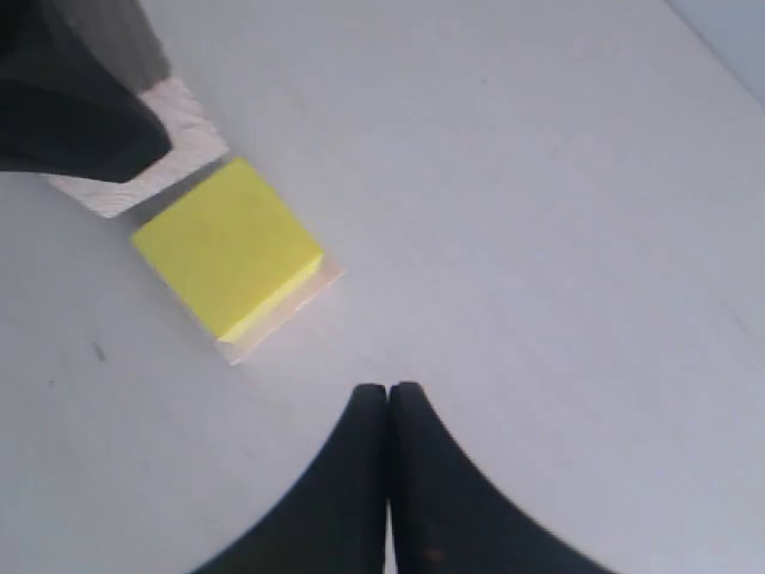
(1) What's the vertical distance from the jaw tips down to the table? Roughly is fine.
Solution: approximately 11 inches
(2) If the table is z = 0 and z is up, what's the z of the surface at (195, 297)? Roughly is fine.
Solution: approximately 6 inches
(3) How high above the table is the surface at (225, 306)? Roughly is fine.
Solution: approximately 6 inches
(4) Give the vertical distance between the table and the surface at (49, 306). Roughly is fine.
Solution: approximately 0 inches
